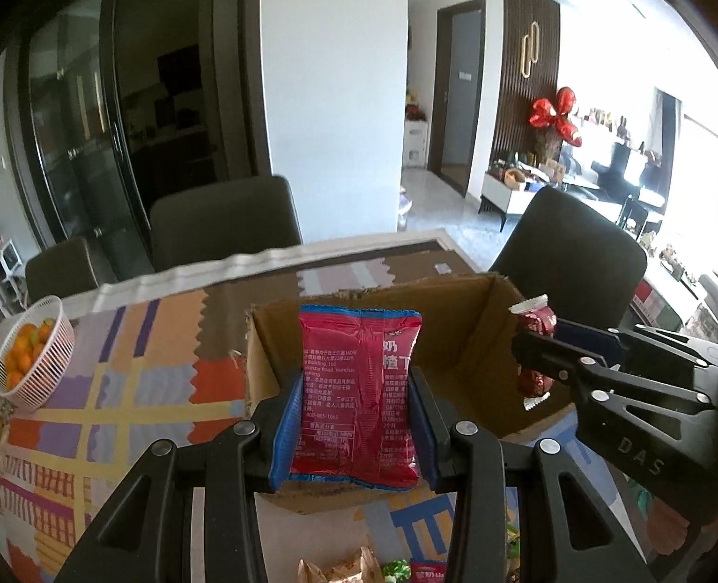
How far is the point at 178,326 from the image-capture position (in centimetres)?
39.6

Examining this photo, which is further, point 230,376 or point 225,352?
point 225,352

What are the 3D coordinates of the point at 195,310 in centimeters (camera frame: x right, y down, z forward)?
(-27.3, 3.1, 42.4)

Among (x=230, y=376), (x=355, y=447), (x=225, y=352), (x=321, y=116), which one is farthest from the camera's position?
(x=321, y=116)

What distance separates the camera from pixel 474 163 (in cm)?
231.7

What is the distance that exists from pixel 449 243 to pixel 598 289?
384 millimetres

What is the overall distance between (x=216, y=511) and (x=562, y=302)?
76.1cm

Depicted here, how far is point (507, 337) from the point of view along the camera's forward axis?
253 millimetres

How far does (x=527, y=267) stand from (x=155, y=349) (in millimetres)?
840

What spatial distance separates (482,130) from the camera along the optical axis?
2.06 metres

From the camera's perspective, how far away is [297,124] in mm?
1028

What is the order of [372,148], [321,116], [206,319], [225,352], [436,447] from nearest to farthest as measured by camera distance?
[436,447]
[225,352]
[206,319]
[321,116]
[372,148]

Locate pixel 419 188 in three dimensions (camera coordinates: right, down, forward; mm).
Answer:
(624, -1068, 2800)

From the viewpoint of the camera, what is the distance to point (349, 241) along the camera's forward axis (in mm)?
579

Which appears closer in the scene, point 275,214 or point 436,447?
point 436,447

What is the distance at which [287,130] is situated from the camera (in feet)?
3.40

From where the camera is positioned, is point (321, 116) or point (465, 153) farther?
point (465, 153)

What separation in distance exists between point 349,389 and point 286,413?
28 millimetres

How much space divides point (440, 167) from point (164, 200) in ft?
11.11

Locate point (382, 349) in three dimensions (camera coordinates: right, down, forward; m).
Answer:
(0.009, 0.022, 0.110)

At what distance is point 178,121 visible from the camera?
2.31 meters

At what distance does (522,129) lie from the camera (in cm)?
190.5

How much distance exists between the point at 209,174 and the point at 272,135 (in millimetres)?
2142
